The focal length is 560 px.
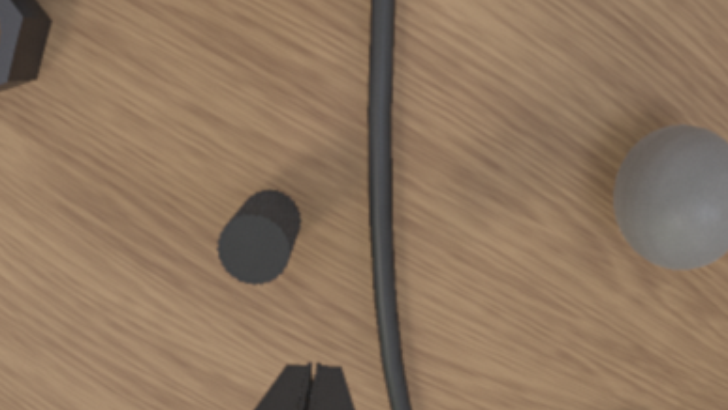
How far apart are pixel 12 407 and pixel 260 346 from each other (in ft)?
0.351

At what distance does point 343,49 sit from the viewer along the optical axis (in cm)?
14.6

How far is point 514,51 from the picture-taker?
0.480 feet

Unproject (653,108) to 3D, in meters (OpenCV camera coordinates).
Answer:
(0.087, -0.028, 0.150)

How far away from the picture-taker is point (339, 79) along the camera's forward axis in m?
0.148

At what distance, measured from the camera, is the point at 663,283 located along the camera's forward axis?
0.537 feet

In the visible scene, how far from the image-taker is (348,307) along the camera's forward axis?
0.536ft

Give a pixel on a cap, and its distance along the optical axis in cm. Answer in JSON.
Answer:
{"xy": [260, 237], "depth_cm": 12.9}

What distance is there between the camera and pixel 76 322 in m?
0.165

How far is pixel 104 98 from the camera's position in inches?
5.82

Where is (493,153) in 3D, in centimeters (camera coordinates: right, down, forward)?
(3.6, -1.4, 15.3)

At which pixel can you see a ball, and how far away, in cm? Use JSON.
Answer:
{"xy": [681, 196], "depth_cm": 12.0}

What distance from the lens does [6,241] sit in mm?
158
